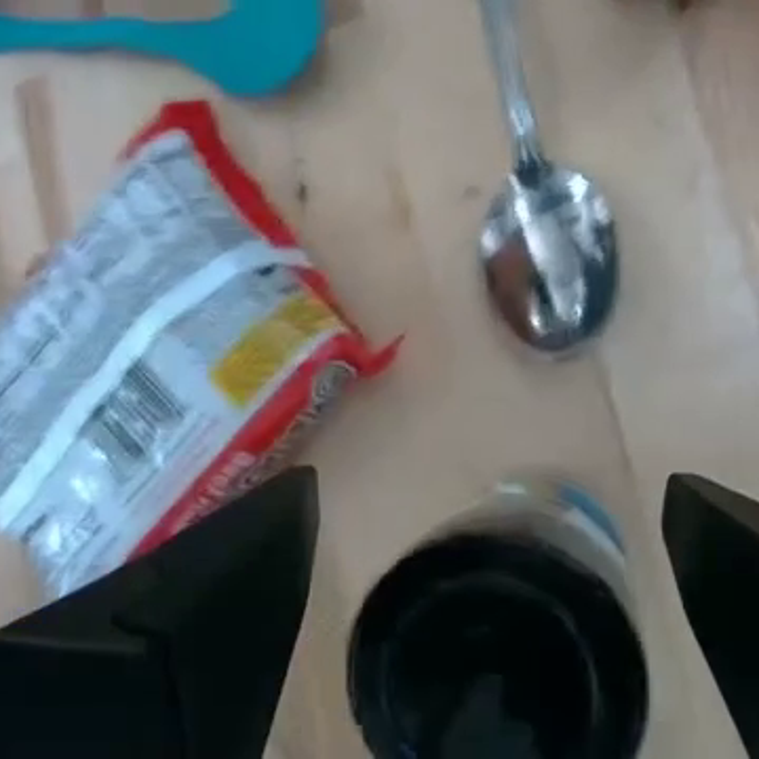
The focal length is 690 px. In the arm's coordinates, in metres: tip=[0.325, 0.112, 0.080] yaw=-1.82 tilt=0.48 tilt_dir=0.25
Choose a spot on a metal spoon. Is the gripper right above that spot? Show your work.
Metal spoon: at (549, 235)
Going straight down, the gripper lands at: (545, 468)
Gap right in the image ≈ 0.003 m
Gap up in the image ≈ 0.064 m
Image right, in the arm's axes = (cos(yaw), sin(yaw)) = (cos(-1.82), sin(-1.82)) = (-0.247, -0.969)
Image up, in the arm's axes = (-sin(yaw), cos(yaw)) = (0.969, -0.247)
Move = gap right × image right + gap up × image up = 0.003 × (-0.247, -0.969) + 0.064 × (0.969, -0.247) = (0.061, -0.019) m
New position = tip + move = (0.325, 0.112) + (0.061, -0.019) = (0.386, 0.093) m
Distance to move = √(0.061² + (-0.019)²) = 0.064 m
Lined up (within 0.02 m)? 0.064 ≥ 0.02, so no
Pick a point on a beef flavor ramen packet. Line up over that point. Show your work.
Beef flavor ramen packet: at (146, 380)
Going straight down, the gripper lands at: (545, 468)
Gap right in the image ≈ -0.105 m
Gap up in the image ≈ 0.025 m
Image right, in the arm's axes = (cos(yaw), sin(yaw)) = (cos(-1.82), sin(-1.82)) = (-0.247, -0.969)
Image up, in the arm's axes = (-sin(yaw), cos(yaw)) = (0.969, -0.247)
Move = gap right × image right + gap up × image up = -0.105 × (-0.247, -0.969) + 0.025 × (0.969, -0.247) = (0.050, 0.096) m
New position = tip + move = (0.325, 0.112) + (0.050, 0.096) = (0.375, 0.208) m
Distance to move = √(0.050² + 0.096²) = 0.108 m
Lined up to begin with (within 0.02 m)? 0.108 ≥ 0.02, so no
